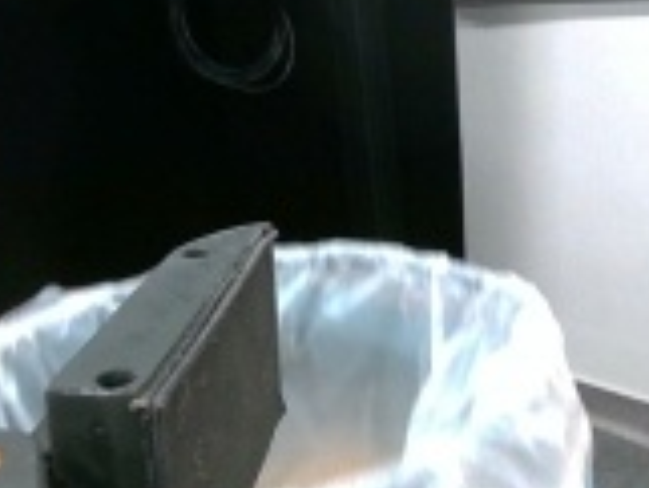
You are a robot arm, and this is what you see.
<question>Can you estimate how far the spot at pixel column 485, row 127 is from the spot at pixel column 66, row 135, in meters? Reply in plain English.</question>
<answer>Around 0.87 m, point to point.</answer>
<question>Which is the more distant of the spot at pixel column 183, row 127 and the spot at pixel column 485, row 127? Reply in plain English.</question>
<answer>I think the spot at pixel column 485, row 127.</answer>
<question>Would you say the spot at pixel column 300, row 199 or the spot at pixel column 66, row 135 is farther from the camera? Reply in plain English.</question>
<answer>the spot at pixel column 300, row 199</answer>
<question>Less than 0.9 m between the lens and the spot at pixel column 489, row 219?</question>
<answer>no</answer>
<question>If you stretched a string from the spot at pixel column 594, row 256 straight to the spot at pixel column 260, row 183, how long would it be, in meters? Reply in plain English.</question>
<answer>Roughly 0.70 m in a straight line.</answer>
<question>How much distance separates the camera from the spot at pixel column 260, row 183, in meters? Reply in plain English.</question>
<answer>That's 1.72 m.</answer>
